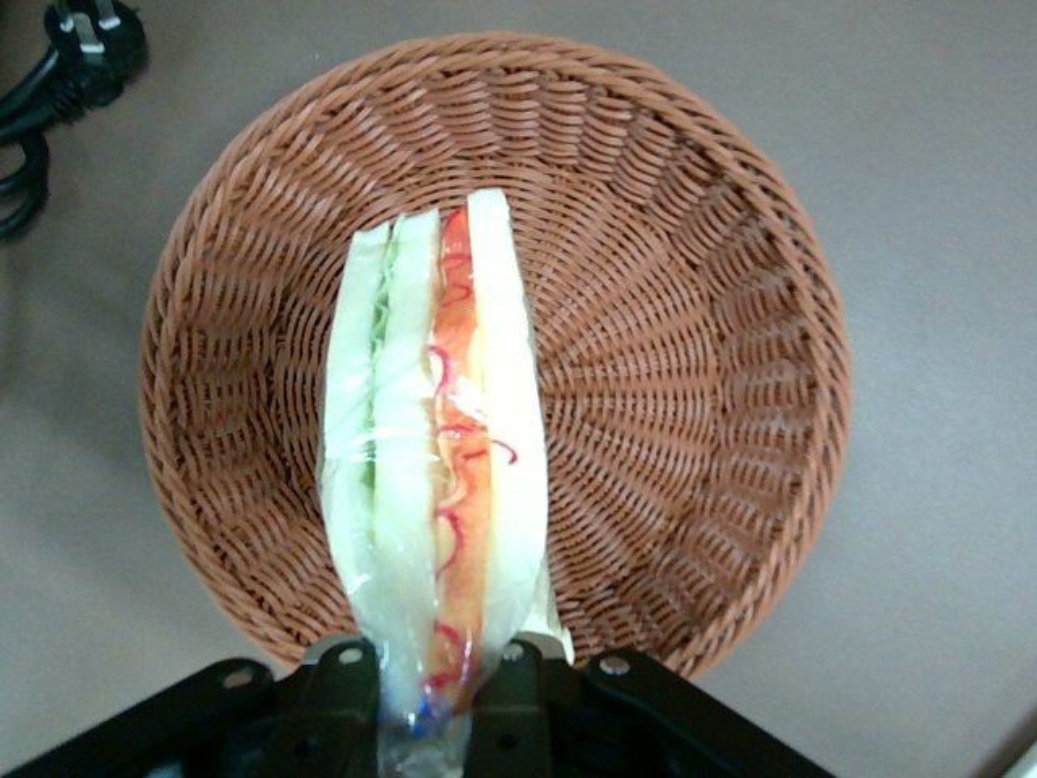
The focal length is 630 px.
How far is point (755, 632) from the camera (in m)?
0.33
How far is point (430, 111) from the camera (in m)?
0.26
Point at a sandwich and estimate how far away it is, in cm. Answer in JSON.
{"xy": [435, 504], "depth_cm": 12.6}
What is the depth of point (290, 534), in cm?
29.9
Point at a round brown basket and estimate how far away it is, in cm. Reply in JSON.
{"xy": [697, 373], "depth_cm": 29.3}
